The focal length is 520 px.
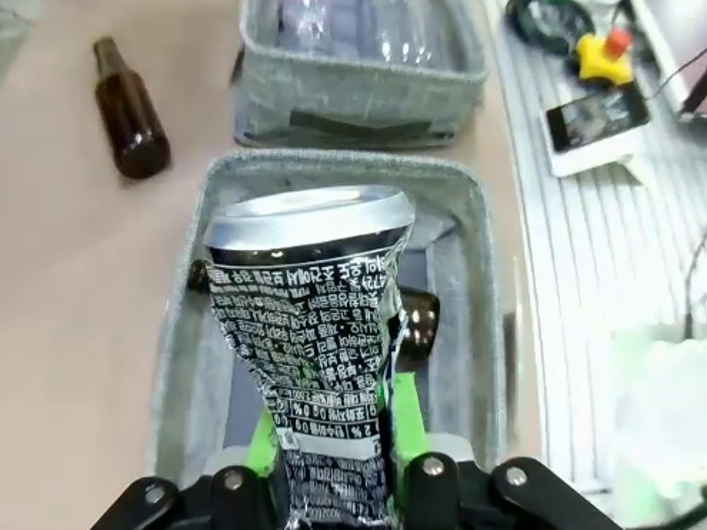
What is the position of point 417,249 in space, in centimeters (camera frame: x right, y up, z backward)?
(5.6, 1.4, -44.7)

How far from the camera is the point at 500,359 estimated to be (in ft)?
1.093

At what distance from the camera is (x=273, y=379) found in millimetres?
119

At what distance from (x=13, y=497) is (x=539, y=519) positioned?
0.426 m

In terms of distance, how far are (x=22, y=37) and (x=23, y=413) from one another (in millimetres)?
2146

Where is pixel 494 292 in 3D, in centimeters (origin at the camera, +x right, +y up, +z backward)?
(10.0, -1.9, -35.6)

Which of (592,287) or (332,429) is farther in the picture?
(592,287)

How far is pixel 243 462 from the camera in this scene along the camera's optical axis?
0.120 m

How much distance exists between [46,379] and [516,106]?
68.5 cm

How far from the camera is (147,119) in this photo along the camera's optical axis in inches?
17.35

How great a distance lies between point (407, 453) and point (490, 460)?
0.733 ft

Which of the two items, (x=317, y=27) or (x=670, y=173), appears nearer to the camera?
(x=317, y=27)

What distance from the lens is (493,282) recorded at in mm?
360

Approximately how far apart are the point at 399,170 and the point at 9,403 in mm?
389

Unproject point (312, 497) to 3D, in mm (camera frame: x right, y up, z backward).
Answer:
(-10, -60, -124)

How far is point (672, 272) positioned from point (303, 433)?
0.664 m

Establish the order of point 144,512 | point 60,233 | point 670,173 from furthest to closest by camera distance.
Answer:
point 670,173 → point 60,233 → point 144,512

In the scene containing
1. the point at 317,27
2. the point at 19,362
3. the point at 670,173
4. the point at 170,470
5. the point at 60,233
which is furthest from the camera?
the point at 670,173

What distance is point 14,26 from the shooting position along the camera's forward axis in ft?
5.918

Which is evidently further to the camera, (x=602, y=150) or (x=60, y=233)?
(x=602, y=150)

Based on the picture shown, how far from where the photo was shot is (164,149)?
0.446 m

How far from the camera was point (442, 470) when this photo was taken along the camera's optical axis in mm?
110

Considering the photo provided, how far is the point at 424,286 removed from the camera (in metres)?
0.436
